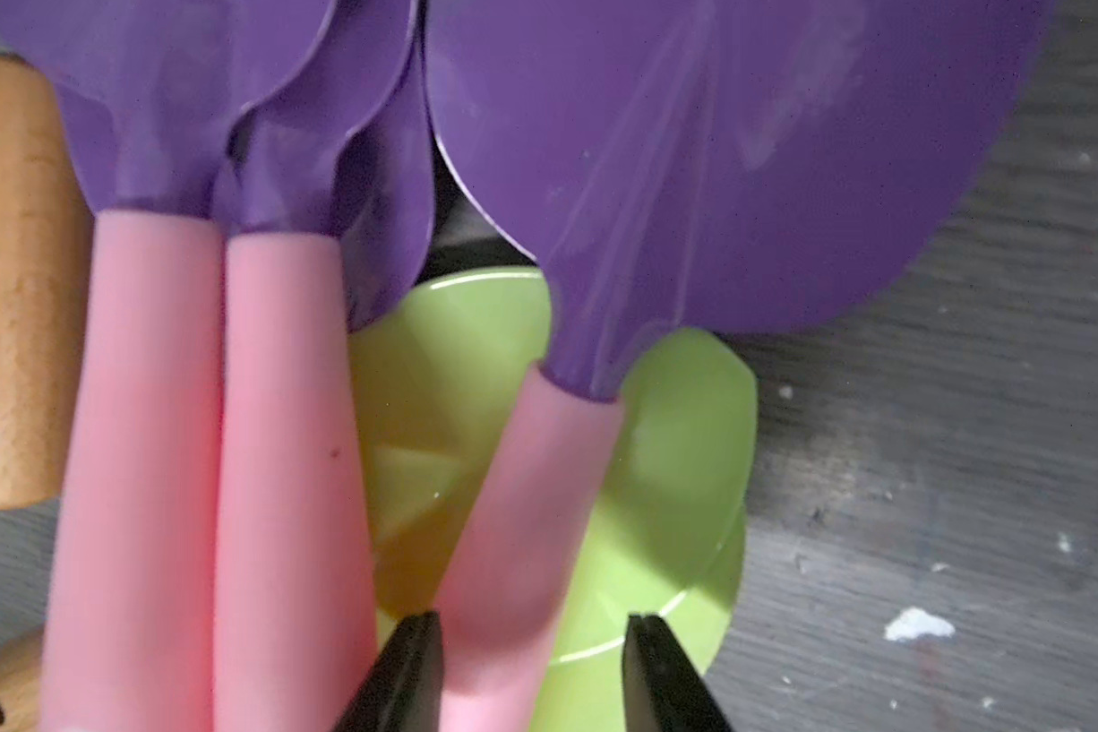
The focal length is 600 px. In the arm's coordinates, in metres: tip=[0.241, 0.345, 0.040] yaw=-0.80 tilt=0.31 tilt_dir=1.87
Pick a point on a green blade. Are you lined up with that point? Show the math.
Green blade: at (684, 465)
Spot straight below the gripper: (550, 643)
Offset right in the image ≈ 0.018 m
Offset up in the image ≈ 0.023 m
Image right, in the arm's axes = (cos(yaw), sin(yaw)) = (cos(-0.80), sin(-0.80)) = (0.697, -0.717)
Image up, in the arm's axes = (-sin(yaw), cos(yaw)) = (0.717, 0.697)
Move = offset right × image right + offset up × image up = 0.018 × (0.697, -0.717) + 0.023 × (0.717, 0.697) = (0.029, 0.003) m
New position = tip + move = (0.241, 0.345) + (0.029, 0.003) = (0.270, 0.348) m
Length of the move = √(0.029² + 0.003²) = 0.029 m
Lined up (within 0.02 m)? 0.029 ≥ 0.02, so no
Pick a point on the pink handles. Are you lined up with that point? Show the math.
Pink handles: at (124, 503)
Spot straight below the gripper: (550, 643)
Offset right in the image ≈ -0.058 m
Offset up in the image ≈ 0.025 m
Image right, in the arm's axes = (cos(yaw), sin(yaw)) = (cos(-0.80), sin(-0.80)) = (0.697, -0.717)
Image up, in the arm's axes = (-sin(yaw), cos(yaw)) = (0.717, 0.697)
Move = offset right × image right + offset up × image up = -0.058 × (0.697, -0.717) + 0.025 × (0.717, 0.697) = (-0.023, 0.059) m
New position = tip + move = (0.241, 0.345) + (-0.023, 0.059) = (0.218, 0.404) m
Length of the move = √((-0.023)² + 0.059²) = 0.063 m
Lined up (within 0.02 m)? 0.063 ≥ 0.02, so no
